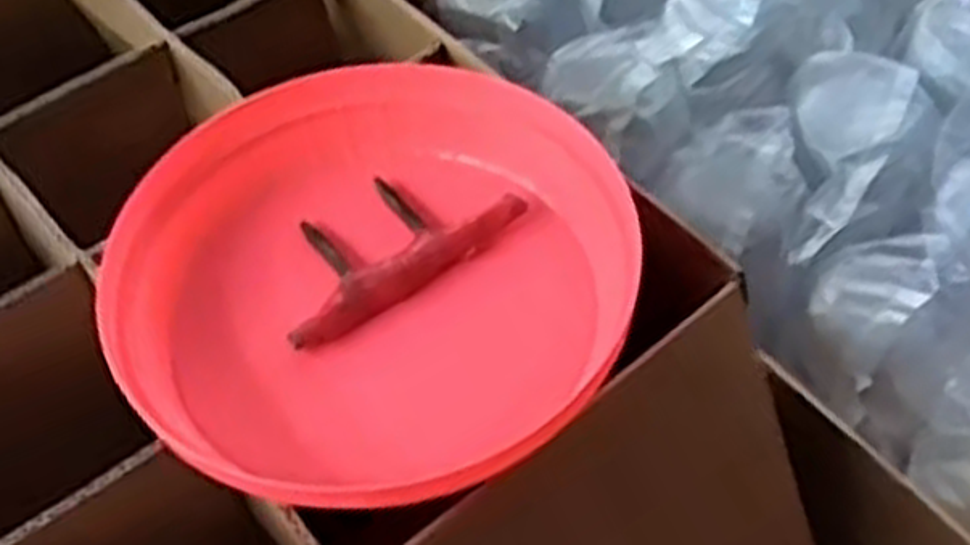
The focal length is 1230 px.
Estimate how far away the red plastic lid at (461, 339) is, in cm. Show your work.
Edges: (95, 284), (639, 284)
Physical size ≈ 24.9 cm
Size in the image = 639 - 95 = 544 px
Depth = focal length · physical size / size in the image = 1230 · 24.9 / 544 = 56.3 cm
